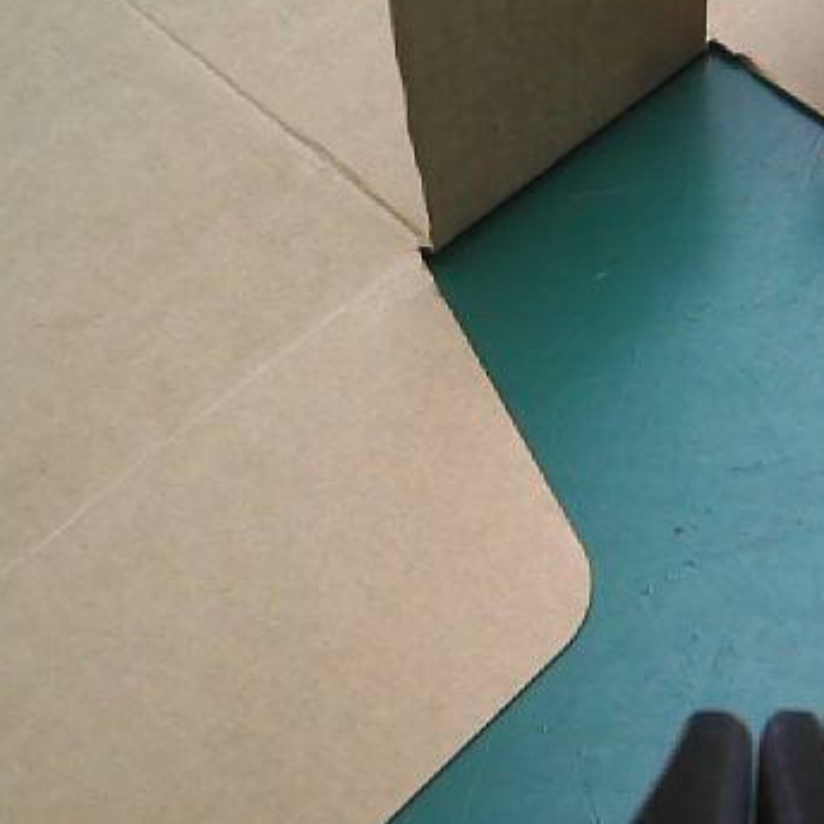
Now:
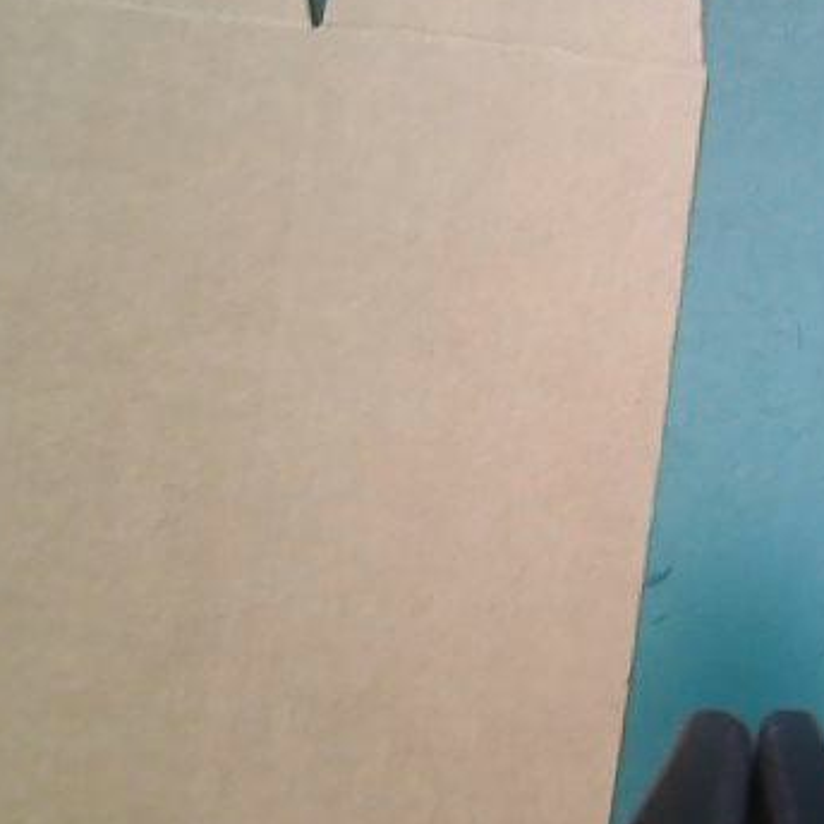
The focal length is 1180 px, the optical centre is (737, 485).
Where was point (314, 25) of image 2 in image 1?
out of view
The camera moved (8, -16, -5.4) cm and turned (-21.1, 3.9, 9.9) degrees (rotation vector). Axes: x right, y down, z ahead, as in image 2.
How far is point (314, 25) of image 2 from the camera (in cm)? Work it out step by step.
In image 1: out of view, so can't triangulate
Estimated depth ≈ 31.4 cm
